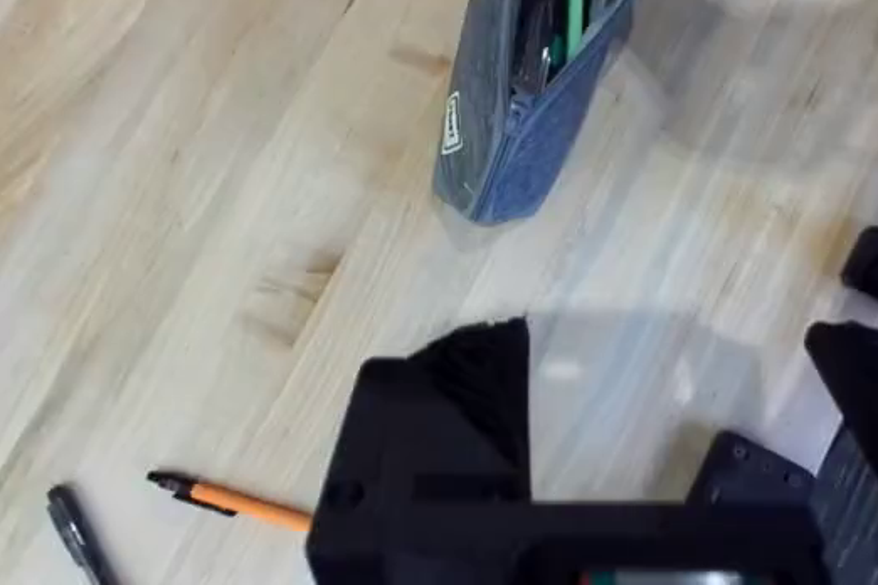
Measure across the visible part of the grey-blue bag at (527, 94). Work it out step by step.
True size ≈ 8.7 cm
Opposite edges: (452, 77), (585, 108)
Apparent size = √((585 − 452)² + (108 − 77)²) = 137 px
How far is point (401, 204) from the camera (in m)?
0.44
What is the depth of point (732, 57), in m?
0.45
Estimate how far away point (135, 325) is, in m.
0.43
